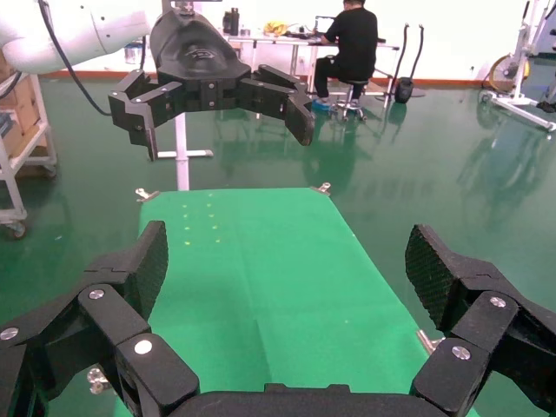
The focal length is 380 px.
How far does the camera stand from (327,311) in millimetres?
814

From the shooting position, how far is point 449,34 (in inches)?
163.76

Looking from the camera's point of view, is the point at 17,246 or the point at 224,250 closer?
the point at 224,250

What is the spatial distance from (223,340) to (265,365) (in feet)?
0.323

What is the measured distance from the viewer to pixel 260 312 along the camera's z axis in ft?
2.645

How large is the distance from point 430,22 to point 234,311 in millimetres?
4299

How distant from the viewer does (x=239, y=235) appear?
40.74 inches

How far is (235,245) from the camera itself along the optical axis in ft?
3.279

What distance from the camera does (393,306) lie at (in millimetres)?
828

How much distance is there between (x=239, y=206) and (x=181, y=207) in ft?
0.588

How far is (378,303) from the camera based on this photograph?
0.834 meters

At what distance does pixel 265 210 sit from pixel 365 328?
0.492 m

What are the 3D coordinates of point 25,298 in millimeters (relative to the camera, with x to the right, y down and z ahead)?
(-896, 319, 1302)

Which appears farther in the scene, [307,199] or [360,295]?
[307,199]

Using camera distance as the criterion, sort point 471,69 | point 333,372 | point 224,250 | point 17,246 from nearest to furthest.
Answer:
point 333,372 < point 224,250 < point 17,246 < point 471,69

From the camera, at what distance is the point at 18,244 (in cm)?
155.3

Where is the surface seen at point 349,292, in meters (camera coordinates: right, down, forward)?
(0.162, 0.190, 0.863)

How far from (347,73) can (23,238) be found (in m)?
2.630

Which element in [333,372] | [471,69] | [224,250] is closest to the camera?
[333,372]

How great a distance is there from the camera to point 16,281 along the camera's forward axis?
1370mm

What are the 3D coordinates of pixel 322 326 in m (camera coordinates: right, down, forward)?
(0.091, 0.242, 0.777)

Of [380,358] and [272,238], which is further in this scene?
[272,238]

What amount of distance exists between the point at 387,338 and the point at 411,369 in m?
0.076
